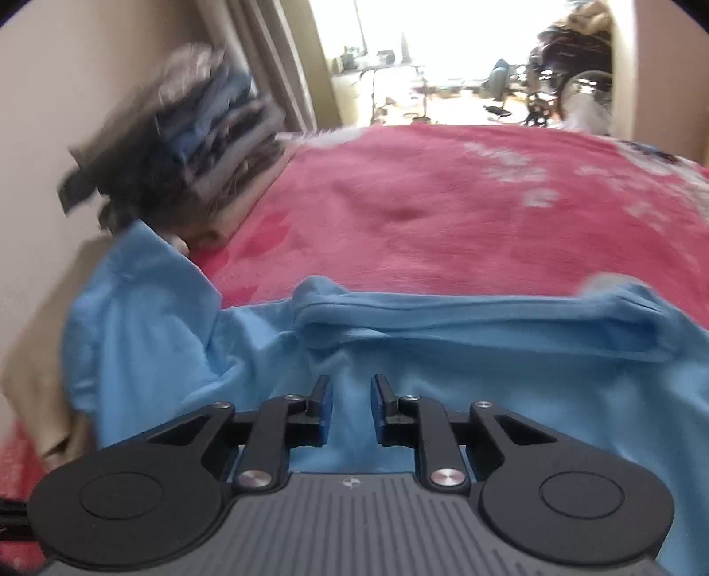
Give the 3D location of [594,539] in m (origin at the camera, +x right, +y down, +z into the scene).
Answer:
(0.038, 0.038, 0.034)

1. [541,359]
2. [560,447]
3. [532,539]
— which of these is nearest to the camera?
[532,539]

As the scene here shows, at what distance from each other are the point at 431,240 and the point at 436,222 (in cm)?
2.2

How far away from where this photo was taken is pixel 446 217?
0.250m

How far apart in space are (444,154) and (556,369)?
27.1 centimetres

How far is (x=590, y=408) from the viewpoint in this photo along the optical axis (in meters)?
0.119

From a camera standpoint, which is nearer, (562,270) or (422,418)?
(422,418)

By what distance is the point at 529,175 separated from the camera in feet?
0.853

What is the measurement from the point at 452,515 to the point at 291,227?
0.975 feet

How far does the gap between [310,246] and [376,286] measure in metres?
0.088

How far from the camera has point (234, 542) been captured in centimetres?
3.9

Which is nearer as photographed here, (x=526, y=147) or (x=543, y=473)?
(x=543, y=473)

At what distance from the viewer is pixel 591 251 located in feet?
0.600

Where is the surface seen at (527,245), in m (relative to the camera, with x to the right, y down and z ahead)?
(0.116, -0.042, 0.206)

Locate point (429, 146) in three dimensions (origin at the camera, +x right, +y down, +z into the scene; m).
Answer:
(0.079, -0.184, 0.347)

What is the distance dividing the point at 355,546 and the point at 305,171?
0.409m

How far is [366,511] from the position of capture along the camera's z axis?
48mm

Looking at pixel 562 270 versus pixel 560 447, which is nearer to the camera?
pixel 560 447

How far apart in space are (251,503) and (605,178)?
340 millimetres

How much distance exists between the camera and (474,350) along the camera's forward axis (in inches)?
5.74

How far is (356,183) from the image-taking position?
32.8 centimetres

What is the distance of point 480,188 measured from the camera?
26.5cm

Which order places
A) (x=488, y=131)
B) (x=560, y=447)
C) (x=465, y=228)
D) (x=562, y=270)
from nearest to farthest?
(x=560, y=447) < (x=562, y=270) < (x=465, y=228) < (x=488, y=131)
